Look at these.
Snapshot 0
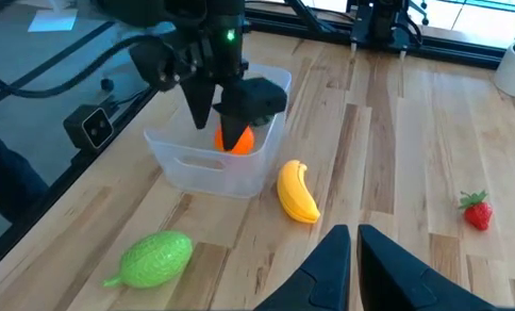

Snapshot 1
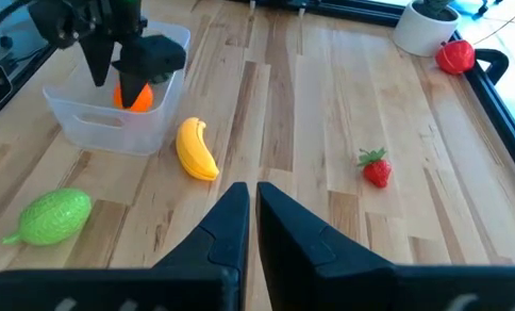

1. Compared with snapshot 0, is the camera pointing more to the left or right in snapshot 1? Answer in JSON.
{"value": "right"}
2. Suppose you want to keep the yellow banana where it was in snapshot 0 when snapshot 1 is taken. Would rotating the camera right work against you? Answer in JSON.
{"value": "yes"}
